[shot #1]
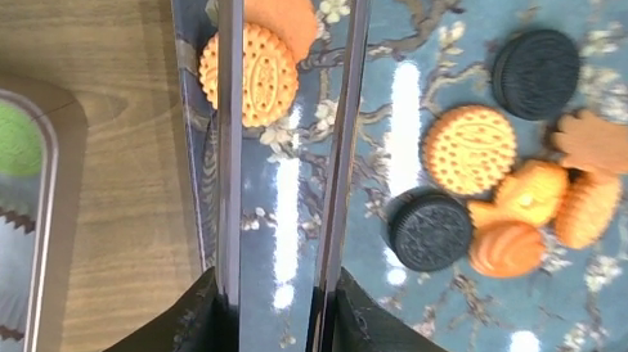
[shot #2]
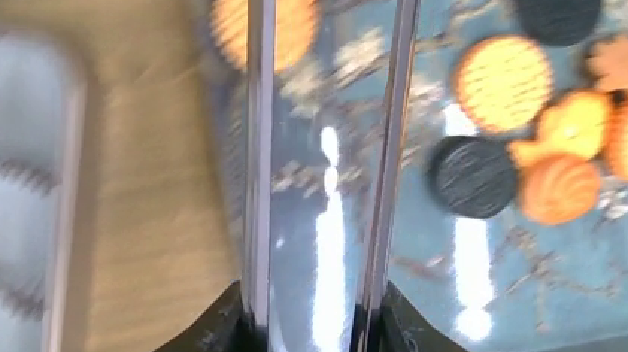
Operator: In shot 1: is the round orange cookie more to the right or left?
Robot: right
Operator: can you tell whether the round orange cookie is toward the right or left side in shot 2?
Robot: right
